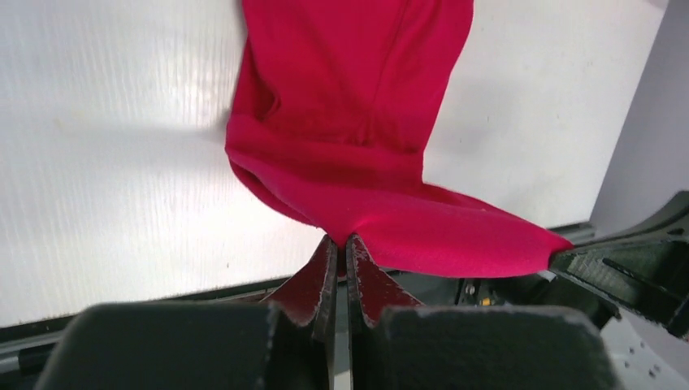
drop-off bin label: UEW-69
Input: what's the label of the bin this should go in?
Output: UEW-69
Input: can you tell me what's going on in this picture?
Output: a gripper is pinching the edge of a pinkish-red cloth garment on a white tabletop, while another dark gripper at the right holds a different part of it.
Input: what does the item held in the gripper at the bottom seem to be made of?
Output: it looks like soft, smooth fabric.
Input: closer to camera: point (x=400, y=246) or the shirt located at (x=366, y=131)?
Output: Point (x=400, y=246)
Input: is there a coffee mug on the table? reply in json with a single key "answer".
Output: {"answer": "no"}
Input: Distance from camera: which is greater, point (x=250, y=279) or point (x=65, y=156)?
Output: Point (x=250, y=279)
